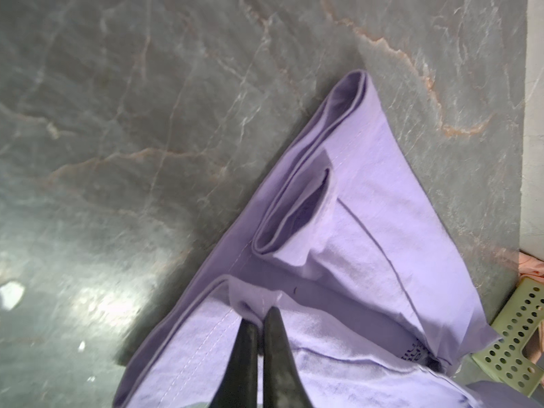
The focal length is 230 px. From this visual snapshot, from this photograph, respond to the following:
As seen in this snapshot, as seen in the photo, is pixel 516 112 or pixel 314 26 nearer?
pixel 314 26

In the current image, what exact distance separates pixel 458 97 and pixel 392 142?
0.078 m

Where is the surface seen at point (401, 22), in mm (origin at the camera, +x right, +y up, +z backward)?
(70, 93, -124)

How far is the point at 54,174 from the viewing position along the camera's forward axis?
73mm

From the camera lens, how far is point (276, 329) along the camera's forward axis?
8.0 centimetres

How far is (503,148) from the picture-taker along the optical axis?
246 millimetres

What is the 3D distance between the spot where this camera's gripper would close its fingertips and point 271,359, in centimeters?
2.8

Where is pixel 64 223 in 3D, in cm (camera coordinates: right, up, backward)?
(-7.4, -0.6, -7.9)

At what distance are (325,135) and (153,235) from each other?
0.302ft

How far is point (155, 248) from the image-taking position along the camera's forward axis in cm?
9.8

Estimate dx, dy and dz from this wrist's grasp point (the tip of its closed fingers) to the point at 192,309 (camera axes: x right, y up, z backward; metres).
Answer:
(-0.035, -0.002, -0.018)

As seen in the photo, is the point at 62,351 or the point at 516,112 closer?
the point at 62,351

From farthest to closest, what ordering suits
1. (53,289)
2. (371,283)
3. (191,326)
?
(371,283) → (191,326) → (53,289)

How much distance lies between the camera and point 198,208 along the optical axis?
0.102m

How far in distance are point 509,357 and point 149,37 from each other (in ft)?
2.316

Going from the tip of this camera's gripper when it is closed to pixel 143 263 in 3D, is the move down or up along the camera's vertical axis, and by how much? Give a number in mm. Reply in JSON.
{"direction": "up", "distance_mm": 23}

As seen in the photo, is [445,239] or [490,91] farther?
[445,239]

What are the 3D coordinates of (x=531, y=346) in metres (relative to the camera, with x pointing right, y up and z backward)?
(0.470, -0.242, -0.449)

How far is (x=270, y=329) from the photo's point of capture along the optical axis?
0.080m

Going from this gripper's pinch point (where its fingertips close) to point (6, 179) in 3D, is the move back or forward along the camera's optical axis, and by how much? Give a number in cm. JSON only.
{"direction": "back", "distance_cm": 2.9}

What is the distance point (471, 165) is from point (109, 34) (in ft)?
0.930

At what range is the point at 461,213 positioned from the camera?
24.5cm

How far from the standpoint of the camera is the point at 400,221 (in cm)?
17.9

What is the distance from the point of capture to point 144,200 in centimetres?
8.9

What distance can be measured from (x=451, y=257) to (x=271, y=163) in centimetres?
24.3

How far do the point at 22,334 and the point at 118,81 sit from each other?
0.095 meters

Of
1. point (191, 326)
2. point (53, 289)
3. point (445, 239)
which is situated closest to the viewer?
point (53, 289)
